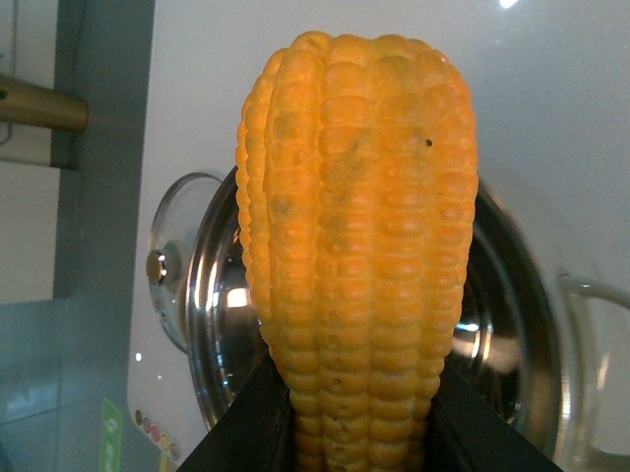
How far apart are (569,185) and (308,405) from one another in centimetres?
24.9

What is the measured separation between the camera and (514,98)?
267mm

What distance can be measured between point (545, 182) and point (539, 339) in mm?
146

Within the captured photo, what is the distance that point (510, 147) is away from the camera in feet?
0.880

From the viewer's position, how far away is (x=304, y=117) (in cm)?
6.7

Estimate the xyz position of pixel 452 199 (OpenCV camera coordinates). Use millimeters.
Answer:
(23, -7, 66)

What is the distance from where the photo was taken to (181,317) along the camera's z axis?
12.76 inches

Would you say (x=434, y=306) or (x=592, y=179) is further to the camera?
(x=592, y=179)

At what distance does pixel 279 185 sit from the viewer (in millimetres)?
68

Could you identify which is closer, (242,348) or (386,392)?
(386,392)

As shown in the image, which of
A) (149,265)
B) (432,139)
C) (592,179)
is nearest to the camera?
(432,139)

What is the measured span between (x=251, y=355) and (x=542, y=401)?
194 millimetres

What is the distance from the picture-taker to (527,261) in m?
0.150

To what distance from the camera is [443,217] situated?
66 mm

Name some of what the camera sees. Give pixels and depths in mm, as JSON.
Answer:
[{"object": "corn", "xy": [359, 247], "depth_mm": 65}]

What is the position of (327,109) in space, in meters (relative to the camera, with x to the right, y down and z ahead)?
(0.002, -0.022, 0.066)

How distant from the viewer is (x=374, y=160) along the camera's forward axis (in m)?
0.064

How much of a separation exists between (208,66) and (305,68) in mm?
473
